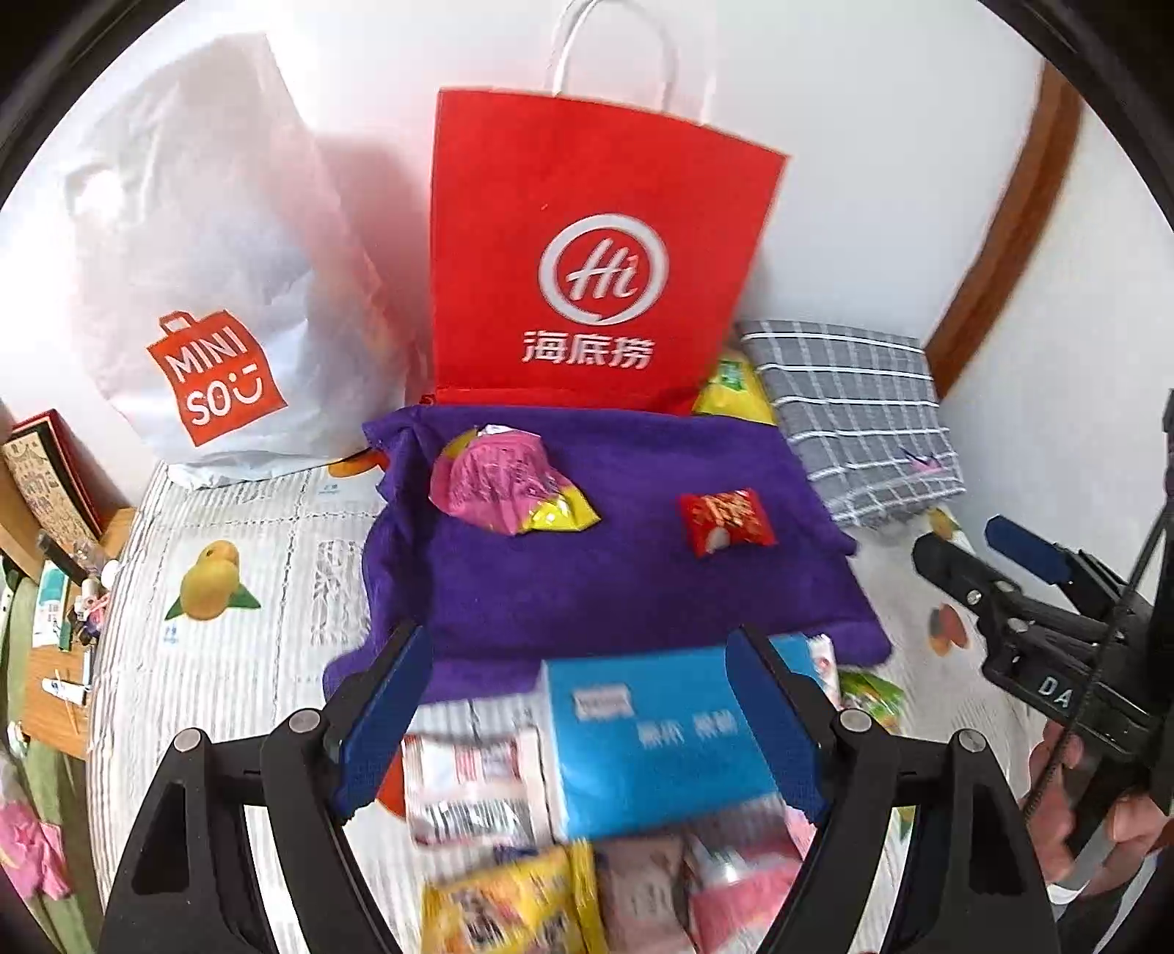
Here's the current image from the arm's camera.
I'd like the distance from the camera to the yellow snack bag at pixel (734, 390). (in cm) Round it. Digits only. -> 40
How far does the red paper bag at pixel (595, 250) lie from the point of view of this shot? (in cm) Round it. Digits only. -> 25
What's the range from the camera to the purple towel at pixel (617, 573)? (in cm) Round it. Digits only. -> 30
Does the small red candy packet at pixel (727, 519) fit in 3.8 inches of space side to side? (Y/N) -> Y.
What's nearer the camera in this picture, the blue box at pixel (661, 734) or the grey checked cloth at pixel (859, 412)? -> blue box
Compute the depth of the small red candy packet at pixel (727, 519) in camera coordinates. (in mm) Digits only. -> 322
